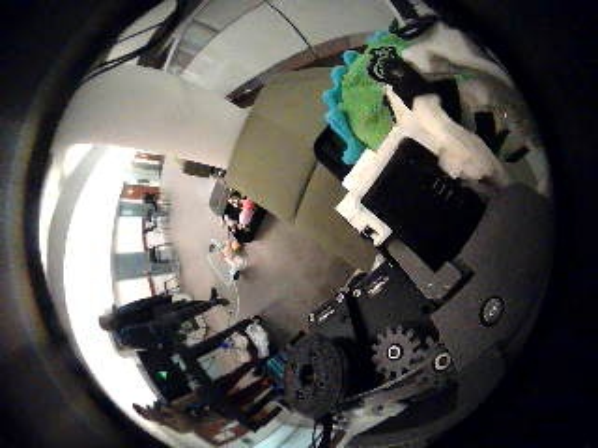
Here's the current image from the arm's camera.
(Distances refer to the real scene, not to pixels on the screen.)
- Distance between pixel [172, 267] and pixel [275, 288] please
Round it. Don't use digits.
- Five hundred ten centimetres.
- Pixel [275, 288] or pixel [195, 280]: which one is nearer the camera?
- Pixel [275, 288].
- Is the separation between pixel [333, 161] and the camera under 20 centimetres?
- No.
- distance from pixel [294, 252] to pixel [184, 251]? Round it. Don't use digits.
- Three hundred twenty-nine centimetres.
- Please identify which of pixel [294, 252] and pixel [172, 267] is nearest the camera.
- Pixel [294, 252].
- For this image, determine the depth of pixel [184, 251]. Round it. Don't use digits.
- Two hundred eighty-two centimetres.
